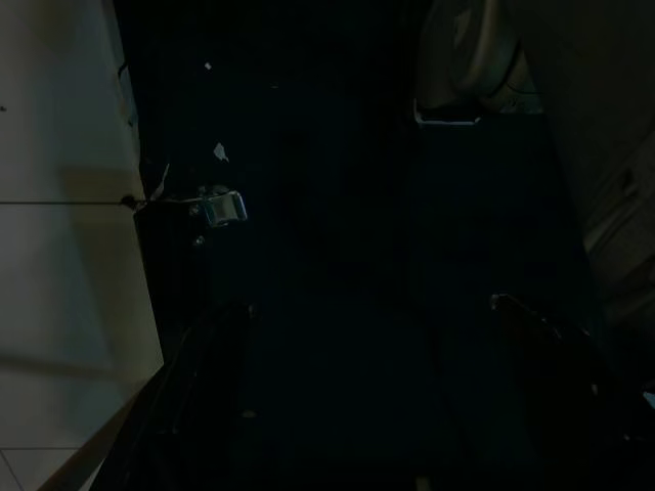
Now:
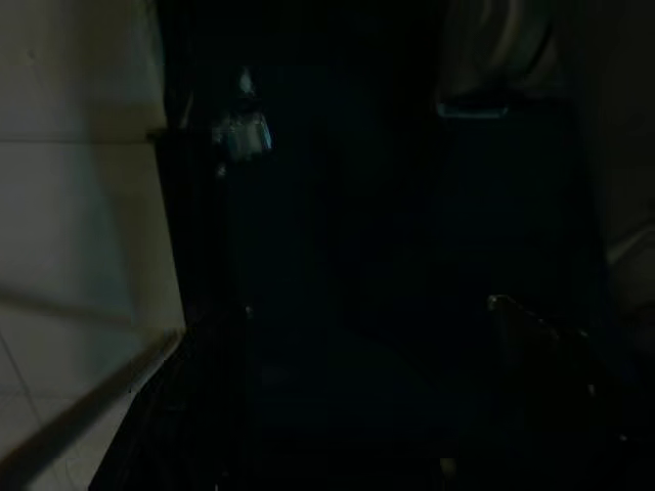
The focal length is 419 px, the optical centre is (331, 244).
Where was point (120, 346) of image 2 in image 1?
[100, 400]
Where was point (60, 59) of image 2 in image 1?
[34, 129]
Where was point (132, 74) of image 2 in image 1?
[108, 143]
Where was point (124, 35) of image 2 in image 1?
[99, 106]
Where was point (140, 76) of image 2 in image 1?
[116, 145]
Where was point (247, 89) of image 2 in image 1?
[221, 156]
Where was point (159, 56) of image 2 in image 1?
[135, 130]
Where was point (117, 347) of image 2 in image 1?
[97, 401]
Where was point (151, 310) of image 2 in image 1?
[132, 364]
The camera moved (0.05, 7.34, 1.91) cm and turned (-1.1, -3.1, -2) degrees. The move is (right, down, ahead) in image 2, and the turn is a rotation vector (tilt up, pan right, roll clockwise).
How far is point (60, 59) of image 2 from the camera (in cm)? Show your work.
Match in image 1: (34, 129)
Lens distortion: small
Corrected for the turn = (34, 129) rotated by (1.1, 3.1, 2) degrees = (69, 115)
Disparity in y = 115 - 59 = 56 px
Pixels from centre = 115 - 244 = -129 px
Depth = (focal length × move down - pixels from centre × move ahead) / disparity = (419 × 7.34 - (-129) × 1.91) / 56 = (3075.46 - (-246.39)) / 56 = 3321.85 / 56 = 59.3 cm
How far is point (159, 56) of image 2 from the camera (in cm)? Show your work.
Match in image 1: (135, 130)
Lens distortion: small
Corrected for the turn = (135, 130) rotated by (1.1, 3.1, 2) degrees = (165, 118)
Disparity in y = 118 - 56 = 62 px
Pixels from centre = 118 - 244 = -126 px
Depth = (focal length × move down - pixels from centre × move ahead) / disparity = (419 × 7.34 - (-126) × 1.91) / 62 = (3075.46 - (-240.66)) / 62 = 3316.12 / 62 = 53.5 cm
